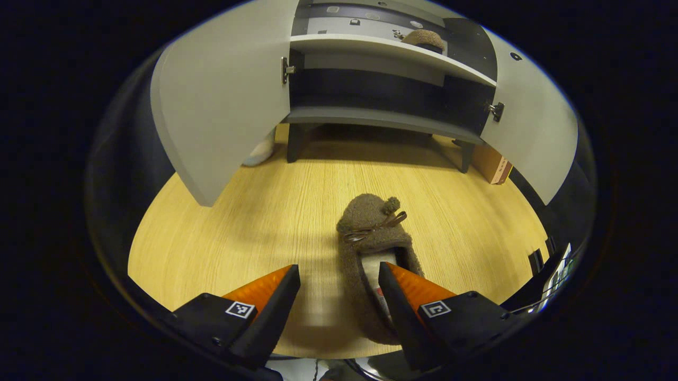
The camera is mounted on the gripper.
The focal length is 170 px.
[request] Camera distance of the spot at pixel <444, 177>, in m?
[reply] 0.387m
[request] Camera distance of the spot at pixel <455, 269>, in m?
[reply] 0.203m
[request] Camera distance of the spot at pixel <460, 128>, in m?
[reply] 0.347m
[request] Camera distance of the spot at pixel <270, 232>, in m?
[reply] 0.255m
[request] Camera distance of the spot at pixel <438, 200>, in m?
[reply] 0.322m
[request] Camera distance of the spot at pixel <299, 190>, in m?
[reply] 0.330m
